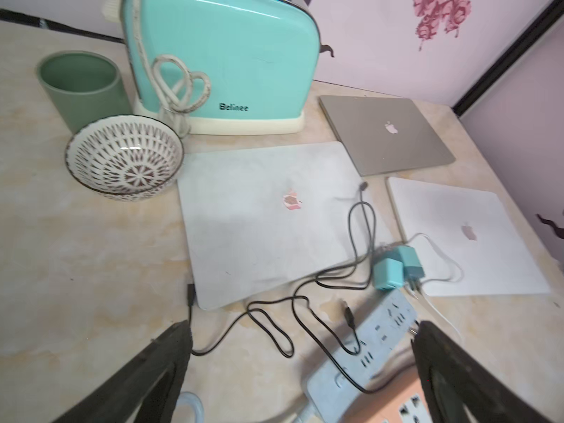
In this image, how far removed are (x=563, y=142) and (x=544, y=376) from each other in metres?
0.514

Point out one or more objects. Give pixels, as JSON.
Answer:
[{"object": "loose black cables", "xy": [349, 318]}]

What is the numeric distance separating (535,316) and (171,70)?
2.231 feet

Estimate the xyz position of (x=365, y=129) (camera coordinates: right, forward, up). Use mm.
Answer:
(182, 498, 167)

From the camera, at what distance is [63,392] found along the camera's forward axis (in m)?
0.230

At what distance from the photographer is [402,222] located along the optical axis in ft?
1.323

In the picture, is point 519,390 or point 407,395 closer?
point 407,395

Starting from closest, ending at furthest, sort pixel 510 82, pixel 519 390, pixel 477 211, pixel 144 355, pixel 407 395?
pixel 144 355 < pixel 407 395 < pixel 519 390 < pixel 477 211 < pixel 510 82

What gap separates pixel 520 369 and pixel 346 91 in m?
0.584

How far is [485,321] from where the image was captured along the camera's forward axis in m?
0.360

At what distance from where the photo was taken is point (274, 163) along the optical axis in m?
0.393

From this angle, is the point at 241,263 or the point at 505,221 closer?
the point at 241,263

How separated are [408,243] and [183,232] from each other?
0.344 m

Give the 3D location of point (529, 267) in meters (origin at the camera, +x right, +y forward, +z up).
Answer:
(0.478, 0.422, -0.101)

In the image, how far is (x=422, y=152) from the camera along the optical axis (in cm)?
51.6

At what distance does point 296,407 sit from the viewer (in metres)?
0.257

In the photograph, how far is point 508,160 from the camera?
0.622 m

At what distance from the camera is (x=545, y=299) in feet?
1.351
